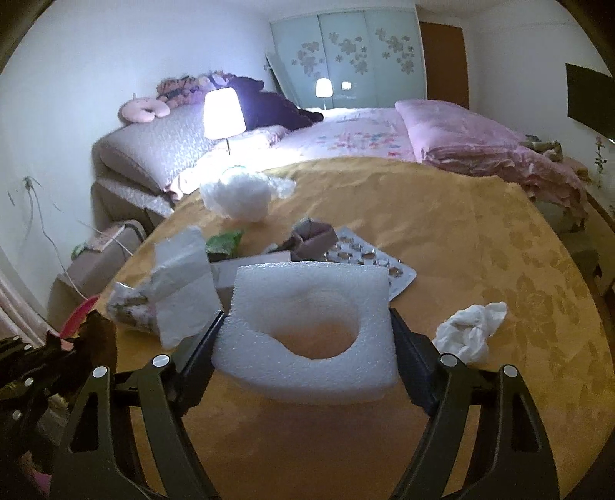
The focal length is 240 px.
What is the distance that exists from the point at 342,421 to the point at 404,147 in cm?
101.7

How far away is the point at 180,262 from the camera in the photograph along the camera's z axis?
0.592 feet

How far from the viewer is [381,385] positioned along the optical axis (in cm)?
7.5

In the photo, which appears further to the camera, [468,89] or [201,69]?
[468,89]

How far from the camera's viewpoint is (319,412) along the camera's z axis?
0.119 metres

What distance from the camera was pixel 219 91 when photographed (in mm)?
695

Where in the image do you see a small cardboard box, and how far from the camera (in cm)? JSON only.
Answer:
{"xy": [311, 237], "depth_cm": 18.2}

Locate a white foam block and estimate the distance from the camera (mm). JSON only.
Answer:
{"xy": [311, 327], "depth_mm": 103}

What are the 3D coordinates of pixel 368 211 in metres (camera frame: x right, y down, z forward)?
(0.074, -0.050, 0.270)

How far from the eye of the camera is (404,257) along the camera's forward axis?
0.205 meters

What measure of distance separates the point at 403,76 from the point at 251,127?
8.854 ft

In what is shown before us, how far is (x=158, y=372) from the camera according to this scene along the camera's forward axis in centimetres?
6.2

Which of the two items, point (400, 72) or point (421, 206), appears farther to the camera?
point (400, 72)

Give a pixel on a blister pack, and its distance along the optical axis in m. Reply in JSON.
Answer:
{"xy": [369, 258], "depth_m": 0.210}

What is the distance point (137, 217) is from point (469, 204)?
1.210 meters

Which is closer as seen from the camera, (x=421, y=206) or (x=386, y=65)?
(x=421, y=206)

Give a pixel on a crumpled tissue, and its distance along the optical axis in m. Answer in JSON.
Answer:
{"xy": [471, 331], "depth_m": 0.118}

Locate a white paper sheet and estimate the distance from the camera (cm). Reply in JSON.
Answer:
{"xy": [185, 285], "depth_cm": 16.8}

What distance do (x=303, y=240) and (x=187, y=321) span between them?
10.7cm

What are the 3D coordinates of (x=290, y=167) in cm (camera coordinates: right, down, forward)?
(-2.8, -16.7, 43.9)

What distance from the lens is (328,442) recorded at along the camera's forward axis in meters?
0.104

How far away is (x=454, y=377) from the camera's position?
0.059 metres
